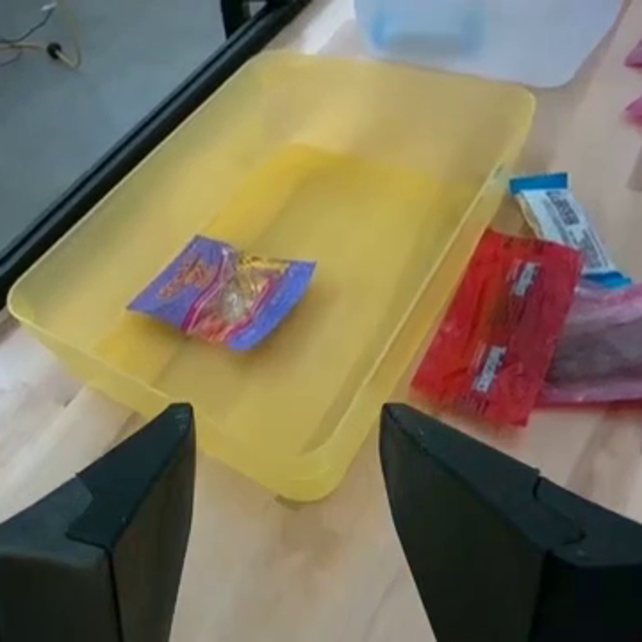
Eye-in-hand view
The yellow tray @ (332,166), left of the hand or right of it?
The yellow tray @ (332,166) lies to the gripper's right.

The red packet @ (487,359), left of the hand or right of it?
The red packet @ (487,359) lies to the gripper's right.

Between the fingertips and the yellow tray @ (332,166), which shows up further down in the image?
In the image, the fingertips appear further down.

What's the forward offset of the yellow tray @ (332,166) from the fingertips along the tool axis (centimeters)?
The gripper's remaining advance to be level with the yellow tray @ (332,166) is 32.3 cm.

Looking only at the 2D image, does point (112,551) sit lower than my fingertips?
Yes.

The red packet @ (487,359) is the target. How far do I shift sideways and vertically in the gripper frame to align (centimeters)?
In the tool frame, pointing the fingers straight at the red packet @ (487,359) calls for a shift of 11.0 cm right and 5.5 cm down.

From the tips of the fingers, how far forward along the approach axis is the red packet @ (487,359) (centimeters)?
Along where the gripper points, the separation between its tips and the red packet @ (487,359) is 16.0 cm.

